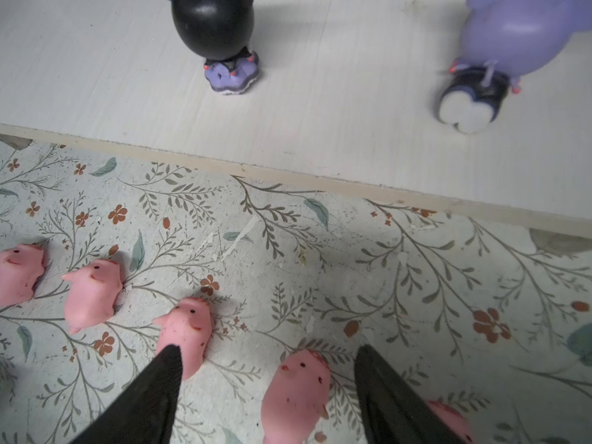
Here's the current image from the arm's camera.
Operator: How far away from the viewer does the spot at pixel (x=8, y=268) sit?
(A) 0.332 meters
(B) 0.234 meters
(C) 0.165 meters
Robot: (C)
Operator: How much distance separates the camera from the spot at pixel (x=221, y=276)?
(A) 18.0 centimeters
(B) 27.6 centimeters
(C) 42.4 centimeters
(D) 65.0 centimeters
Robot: (A)
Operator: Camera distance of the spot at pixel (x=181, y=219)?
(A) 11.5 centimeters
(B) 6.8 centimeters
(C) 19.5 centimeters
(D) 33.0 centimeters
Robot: (C)
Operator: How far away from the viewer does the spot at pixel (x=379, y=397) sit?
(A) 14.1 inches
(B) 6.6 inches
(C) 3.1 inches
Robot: (C)
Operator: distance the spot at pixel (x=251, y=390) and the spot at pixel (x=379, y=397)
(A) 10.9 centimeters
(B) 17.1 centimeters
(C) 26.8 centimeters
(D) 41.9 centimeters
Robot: (A)
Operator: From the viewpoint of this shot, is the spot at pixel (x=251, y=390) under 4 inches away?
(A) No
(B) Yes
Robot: (A)
